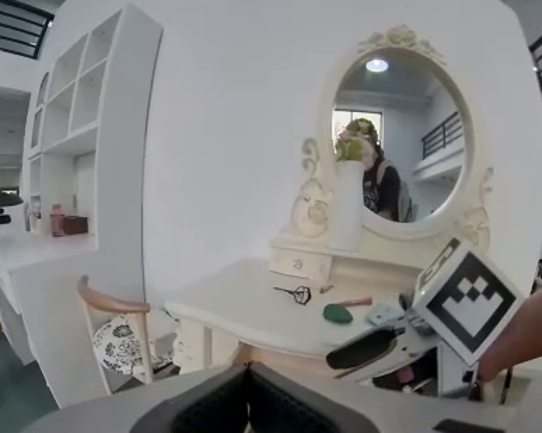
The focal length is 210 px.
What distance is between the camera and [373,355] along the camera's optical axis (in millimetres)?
202

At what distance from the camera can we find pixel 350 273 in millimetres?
646

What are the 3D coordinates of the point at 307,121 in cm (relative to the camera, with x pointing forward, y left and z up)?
(69.2, -12.1, 31.4)

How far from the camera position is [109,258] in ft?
2.396

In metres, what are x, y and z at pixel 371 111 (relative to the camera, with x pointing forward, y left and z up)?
(0.658, -0.327, 0.350)

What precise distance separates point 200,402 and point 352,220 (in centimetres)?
57.0

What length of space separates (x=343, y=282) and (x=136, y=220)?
913mm

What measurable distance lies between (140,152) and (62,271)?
2.025ft

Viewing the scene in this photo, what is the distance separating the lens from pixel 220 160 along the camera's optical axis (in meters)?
0.790

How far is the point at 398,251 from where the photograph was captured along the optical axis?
0.612 metres

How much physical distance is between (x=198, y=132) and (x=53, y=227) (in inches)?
37.06

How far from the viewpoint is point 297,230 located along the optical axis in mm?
687

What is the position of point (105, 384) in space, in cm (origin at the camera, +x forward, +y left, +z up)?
(57.1, 73.4, -71.6)

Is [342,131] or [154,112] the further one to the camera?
[154,112]

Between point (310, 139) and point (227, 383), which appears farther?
point (310, 139)

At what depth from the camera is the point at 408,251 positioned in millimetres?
605

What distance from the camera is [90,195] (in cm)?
101.8

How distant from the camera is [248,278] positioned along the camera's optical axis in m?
0.518

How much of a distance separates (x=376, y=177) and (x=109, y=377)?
1.343 m

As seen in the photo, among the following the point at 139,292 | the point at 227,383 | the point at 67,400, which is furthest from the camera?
the point at 139,292

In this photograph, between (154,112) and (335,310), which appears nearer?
(335,310)

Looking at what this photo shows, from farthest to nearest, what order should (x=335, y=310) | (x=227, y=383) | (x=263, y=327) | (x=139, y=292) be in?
(x=139, y=292) → (x=335, y=310) → (x=263, y=327) → (x=227, y=383)

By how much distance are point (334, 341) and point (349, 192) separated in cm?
40.1
